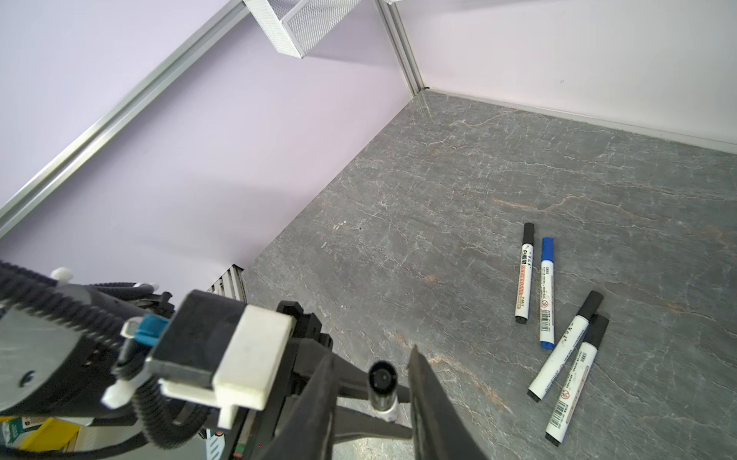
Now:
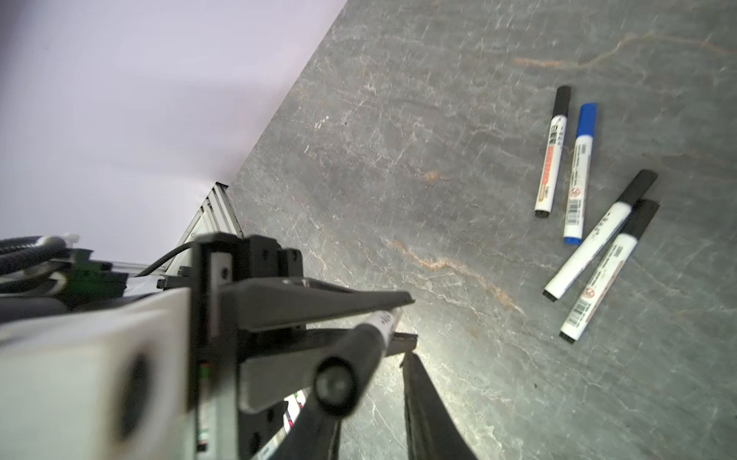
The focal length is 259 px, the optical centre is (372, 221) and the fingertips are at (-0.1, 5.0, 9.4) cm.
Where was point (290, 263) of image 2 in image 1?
[325, 339]
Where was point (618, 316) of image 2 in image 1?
[594, 420]
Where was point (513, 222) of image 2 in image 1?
[499, 325]
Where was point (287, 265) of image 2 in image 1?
[323, 339]
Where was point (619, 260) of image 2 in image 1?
[585, 365]
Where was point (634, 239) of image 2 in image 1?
[594, 347]
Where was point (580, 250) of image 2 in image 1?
[554, 355]
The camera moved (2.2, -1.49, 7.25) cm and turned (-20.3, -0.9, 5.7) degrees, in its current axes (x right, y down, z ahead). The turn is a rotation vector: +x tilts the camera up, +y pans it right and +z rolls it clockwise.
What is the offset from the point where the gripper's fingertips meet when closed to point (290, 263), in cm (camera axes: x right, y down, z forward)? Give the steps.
Match in image 1: (325, 339)
Lens distortion: small
Corrected for the turn = (325, 339) rotated by (20.3, 0.9, -5.7) degrees = (340, 243)
Parallax in x = 340 - 290 = 50 px
Pixels from centre = 340 - 372 = -32 px
Depth = (focal length × move right - pixels from centre × move ahead) / parallax = (259 × 2.2 - (-32) × 7.25) / 50 = (569.8 - (-232)) / 50 = 801.8 / 50 = 16.0 cm
Right of the camera = (x - centre x) × depth / focal length = (290 - 372) × 16.0 / 259 = -5.1 cm
Down from the camera = (y - centre y) × depth / focal length = (263 - 221) × 16.0 / 259 = 2.6 cm
From the fingertips = (right, down, depth) - fingertips = (-5.1, 2.6, 16.0) - (-0.1, 5.0, 9.4) = (-5.0, -2.4, 6.6) cm
Between the fingers? no
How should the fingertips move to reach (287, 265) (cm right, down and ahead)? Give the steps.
Match in image 1: (323, 339)
Lens distortion: small
Corrected for the turn = (323, 339) rotated by (20.3, 0.9, -5.7) degrees = (338, 244)
Parallax in x = 338 - 287 = 51 px
Pixels from centre = 338 - 372 = -34 px
Depth = (focal length × move right - pixels from centre × move ahead) / parallax = (259 × 2.2 - (-34) × 7.25) / 51 = (569.8 - (-246.5)) / 51 = 816.3 / 51 = 16.0 cm
Right of the camera = (x - centre x) × depth / focal length = (287 - 372) × 16.0 / 259 = -5.3 cm
Down from the camera = (y - centre y) × depth / focal length = (265 - 221) × 16.0 / 259 = 2.7 cm
From the fingertips = (right, down, depth) - fingertips = (-5.3, 2.7, 16.0) - (-0.1, 5.0, 9.4) = (-5.2, -2.3, 6.6) cm
Between the fingers? no
